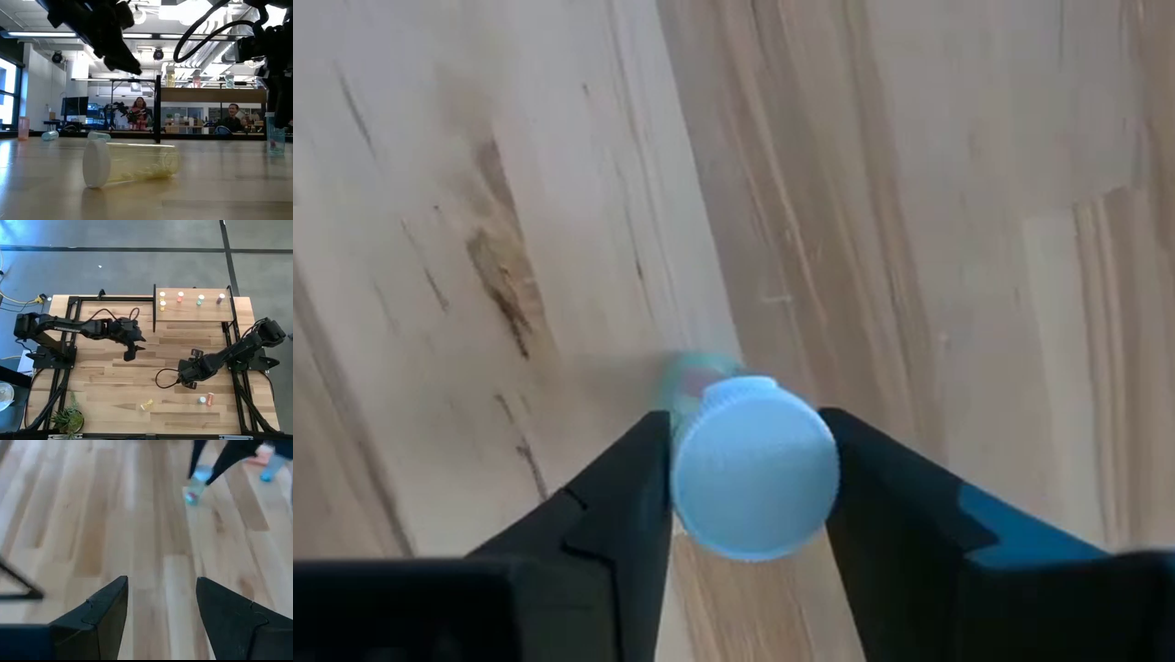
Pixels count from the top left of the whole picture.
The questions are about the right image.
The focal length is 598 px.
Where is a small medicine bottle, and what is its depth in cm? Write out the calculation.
Position in the image: (753, 468)
Opposite edges: (672, 463), (836, 442)
Apparent size = √((836 − 672)² + (463 − 442)²) = 165 px
True size ≈ 2.5 cm
Depth = focal length × true size / apparent size = 598 × 2.5 / 165 = 9.1 cm
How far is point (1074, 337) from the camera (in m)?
0.174
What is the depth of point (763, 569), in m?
0.160
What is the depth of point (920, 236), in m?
0.159
